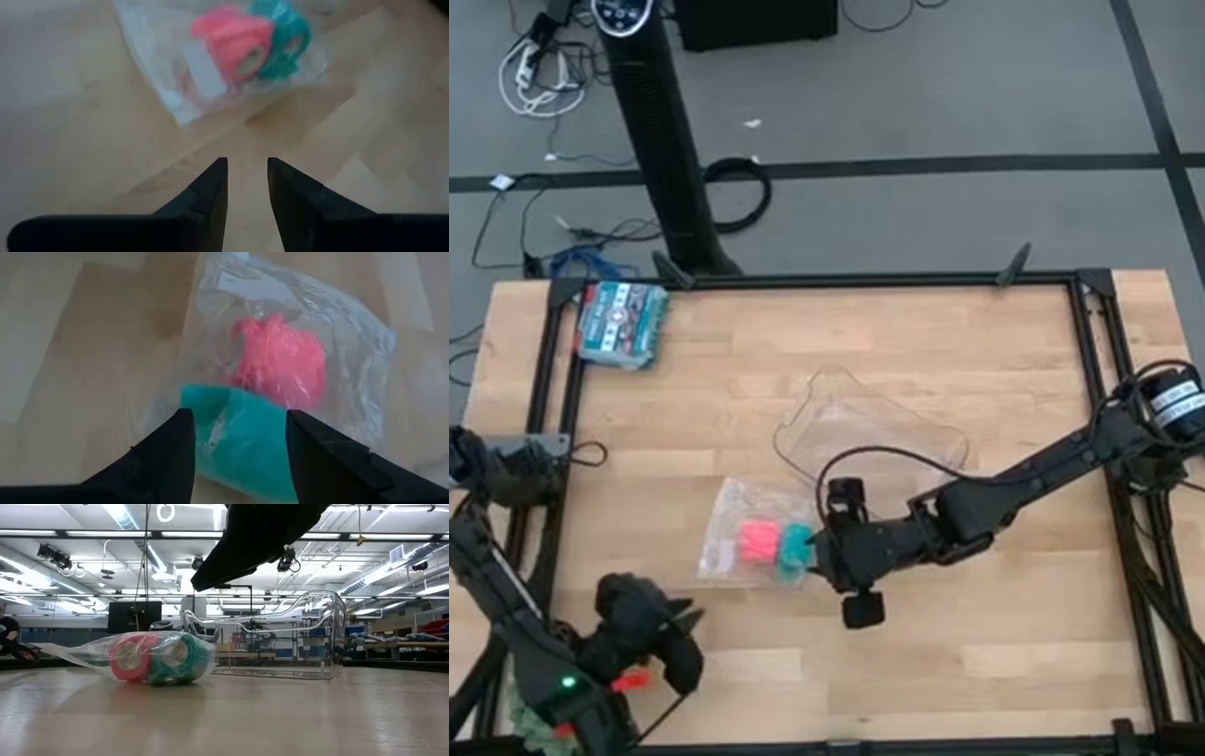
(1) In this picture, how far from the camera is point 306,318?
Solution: 26.8 centimetres
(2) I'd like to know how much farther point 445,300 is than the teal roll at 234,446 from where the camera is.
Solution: 16.4 centimetres
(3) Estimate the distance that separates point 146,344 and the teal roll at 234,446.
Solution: 11.0 centimetres
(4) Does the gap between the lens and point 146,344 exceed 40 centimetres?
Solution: No
